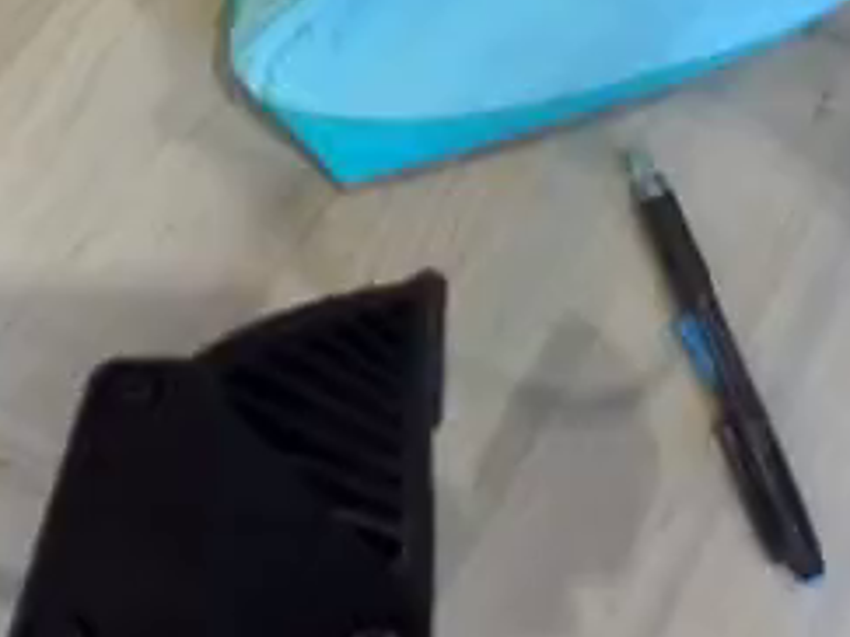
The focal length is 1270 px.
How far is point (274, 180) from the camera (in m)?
0.364
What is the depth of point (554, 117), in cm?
37.3
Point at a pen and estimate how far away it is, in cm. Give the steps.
Position in the image: (729, 376)
Edge pixels: (629, 155), (805, 578)
Size in the image = √((805 − 629)² + (578 − 155)²) = 458 px
Real size ≈ 14.0 cm
Depth = focal length × real size / size in the image = 1270 × 14.0 / 458 = 38.8 cm
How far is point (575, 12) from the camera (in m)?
0.334
